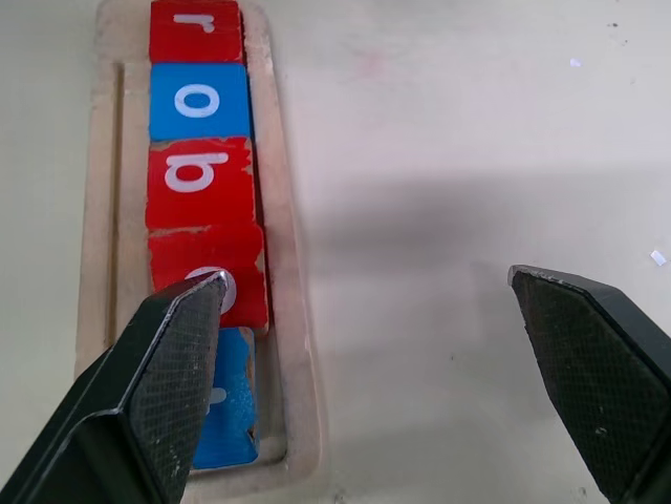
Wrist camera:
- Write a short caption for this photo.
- Gripper over lettered blocks in a tray
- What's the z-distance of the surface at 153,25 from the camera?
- ~13.7 centimeters
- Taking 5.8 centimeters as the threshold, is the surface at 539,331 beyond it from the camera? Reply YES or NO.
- YES
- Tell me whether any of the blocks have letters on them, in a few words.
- Yes, white letters
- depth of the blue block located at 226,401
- ~9.7 centimeters
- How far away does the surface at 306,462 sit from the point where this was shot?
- ~10.3 centimeters
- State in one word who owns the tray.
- Unknown
